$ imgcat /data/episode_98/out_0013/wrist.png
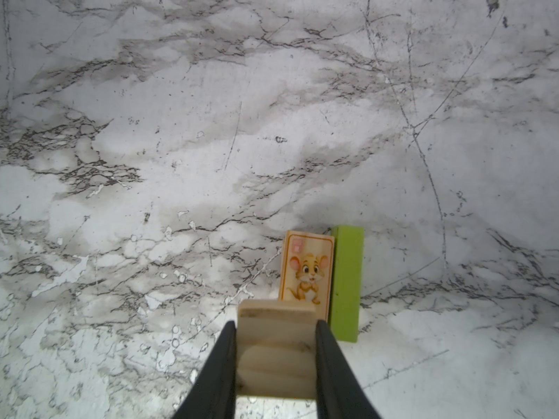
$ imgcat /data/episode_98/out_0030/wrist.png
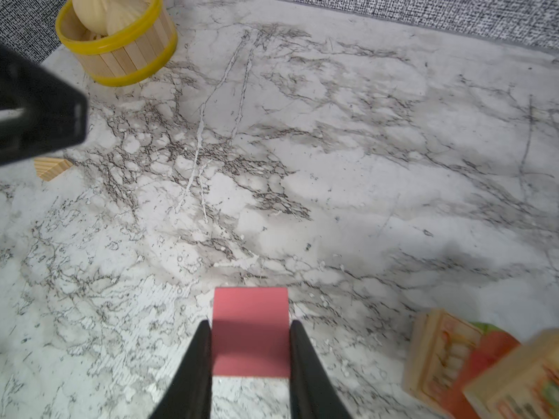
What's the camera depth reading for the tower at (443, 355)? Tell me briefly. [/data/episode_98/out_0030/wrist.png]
The tower at (443, 355) sits about 18.7cm away.
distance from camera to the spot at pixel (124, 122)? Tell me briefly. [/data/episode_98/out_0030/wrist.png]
That's 31.5cm.
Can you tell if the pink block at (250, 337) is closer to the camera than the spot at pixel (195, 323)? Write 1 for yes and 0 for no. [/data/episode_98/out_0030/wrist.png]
1
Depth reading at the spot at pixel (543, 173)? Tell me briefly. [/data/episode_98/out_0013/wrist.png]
About 16.4cm.
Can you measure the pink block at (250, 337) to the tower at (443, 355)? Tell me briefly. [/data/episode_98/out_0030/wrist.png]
That's roughly 16.9cm.
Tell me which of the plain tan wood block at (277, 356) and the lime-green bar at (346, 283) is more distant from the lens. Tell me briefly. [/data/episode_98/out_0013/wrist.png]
The lime-green bar is the more distant one.
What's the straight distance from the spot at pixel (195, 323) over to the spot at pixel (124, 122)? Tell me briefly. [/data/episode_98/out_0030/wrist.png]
28.1cm
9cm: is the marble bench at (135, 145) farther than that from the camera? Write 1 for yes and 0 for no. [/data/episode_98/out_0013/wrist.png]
1
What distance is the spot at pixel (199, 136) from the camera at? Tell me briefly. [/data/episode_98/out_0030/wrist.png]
About 30.1cm from the camera.
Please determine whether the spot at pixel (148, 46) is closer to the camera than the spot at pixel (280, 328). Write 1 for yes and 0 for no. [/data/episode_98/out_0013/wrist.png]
0
